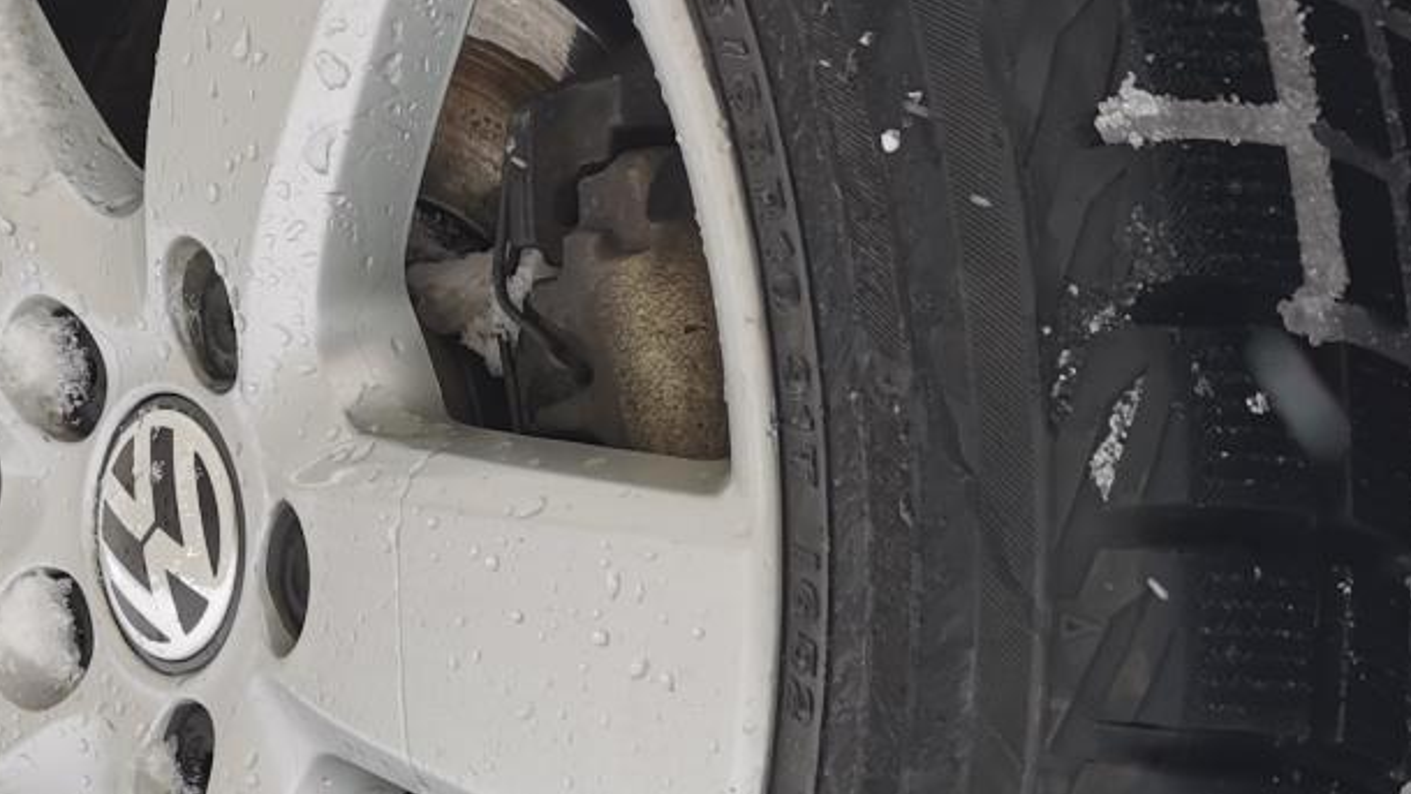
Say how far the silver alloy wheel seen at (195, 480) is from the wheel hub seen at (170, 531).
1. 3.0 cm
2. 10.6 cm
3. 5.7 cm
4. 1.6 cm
4
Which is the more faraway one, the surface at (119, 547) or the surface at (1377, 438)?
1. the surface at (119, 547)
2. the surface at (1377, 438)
1
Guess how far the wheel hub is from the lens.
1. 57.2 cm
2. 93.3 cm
2
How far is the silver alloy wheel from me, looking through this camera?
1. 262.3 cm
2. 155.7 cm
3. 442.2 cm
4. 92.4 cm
4
